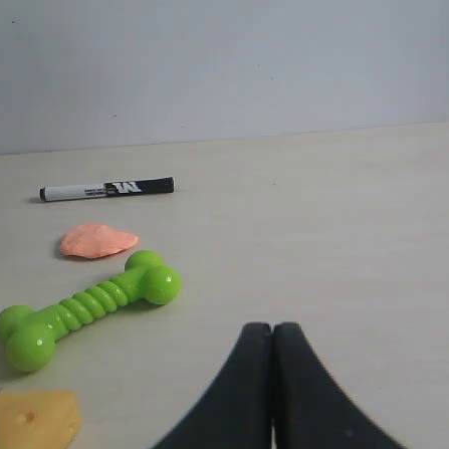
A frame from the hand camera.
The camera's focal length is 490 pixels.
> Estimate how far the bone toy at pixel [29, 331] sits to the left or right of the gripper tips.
Seen from the wrist camera, the bone toy at pixel [29, 331] is offset from the fingertips by 16.4 cm to the left.
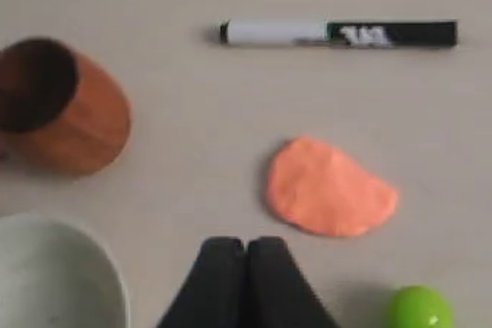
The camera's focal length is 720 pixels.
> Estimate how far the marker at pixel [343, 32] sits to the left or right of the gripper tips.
Seen from the wrist camera, the marker at pixel [343, 32] is offset from the fingertips by 6.6 cm to the right.
